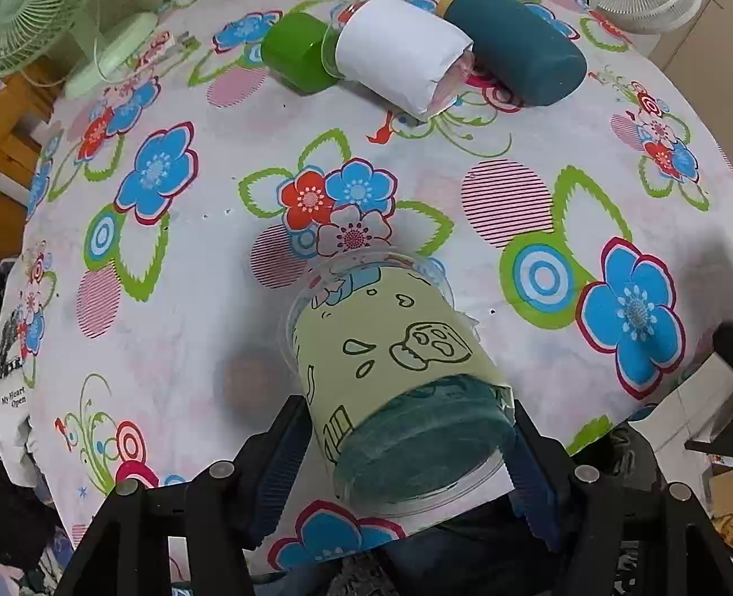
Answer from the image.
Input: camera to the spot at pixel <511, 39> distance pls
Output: 0.163 metres.
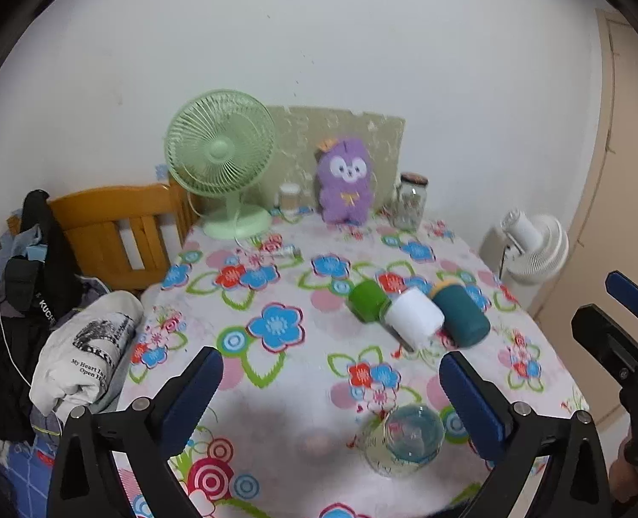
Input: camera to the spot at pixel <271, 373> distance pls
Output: 0.303 metres.
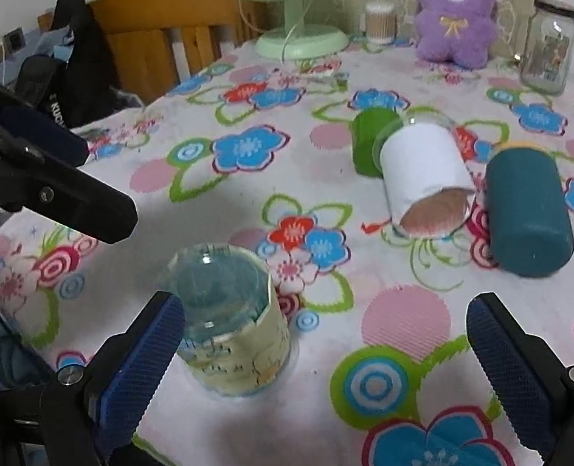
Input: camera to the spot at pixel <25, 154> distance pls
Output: 0.089 metres.
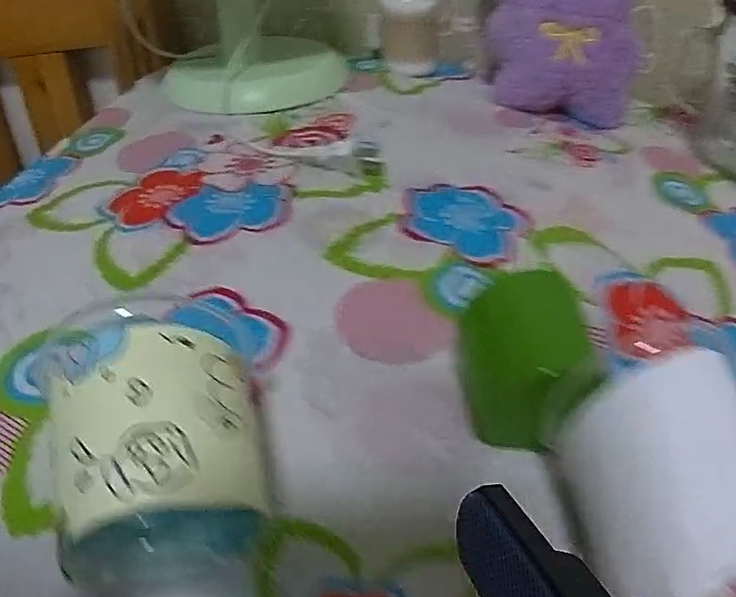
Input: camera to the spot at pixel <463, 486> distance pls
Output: 0.202 metres.
